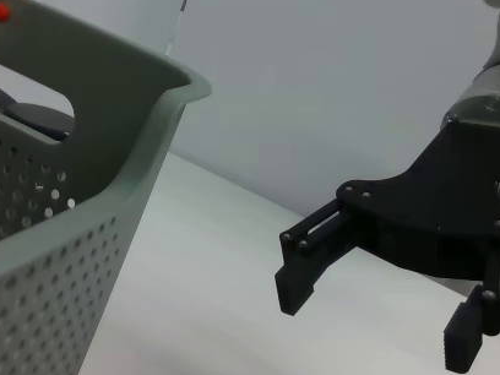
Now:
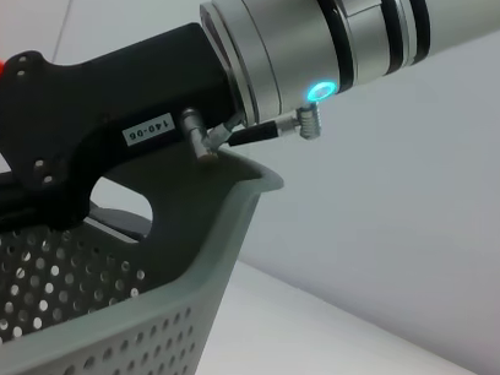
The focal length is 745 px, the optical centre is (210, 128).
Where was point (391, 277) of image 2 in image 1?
[306, 165]
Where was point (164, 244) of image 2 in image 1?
[86, 145]
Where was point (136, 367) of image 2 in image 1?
[59, 279]
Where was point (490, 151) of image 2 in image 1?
[408, 44]
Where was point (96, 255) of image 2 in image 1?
[14, 155]
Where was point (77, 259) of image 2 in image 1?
out of view
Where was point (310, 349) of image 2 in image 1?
[227, 235]
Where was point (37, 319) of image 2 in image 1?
out of view
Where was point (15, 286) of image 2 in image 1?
out of view
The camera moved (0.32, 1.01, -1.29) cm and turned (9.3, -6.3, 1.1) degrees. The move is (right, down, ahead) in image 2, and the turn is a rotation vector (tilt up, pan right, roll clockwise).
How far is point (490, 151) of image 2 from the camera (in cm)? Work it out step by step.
In image 1: (408, 44)
Lens distortion: small
Without the rotation = (408, 44) rotated by (-9.3, 6.3, -1.1) degrees = (497, 160)
Parallax in y = 160 - 151 = 9 px, too small to triangulate
Depth: about 77.1 cm
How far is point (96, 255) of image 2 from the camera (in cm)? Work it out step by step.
In image 1: (14, 155)
Lens distortion: small
Without the rotation = (14, 155) rotated by (-9.3, 6.3, -1.1) degrees = (98, 279)
Parallax in y = 279 - 255 = 24 px
Pixels from centre = 279 - 128 = 151 px
Depth = (focal length * move down - pixels from centre * move ahead) / parallax = (745 * 1.01 - 151 * (-1.29)) / 24 = (752.45 - (-194.79)) / 24 = 947.24 / 24 = 39.5 cm
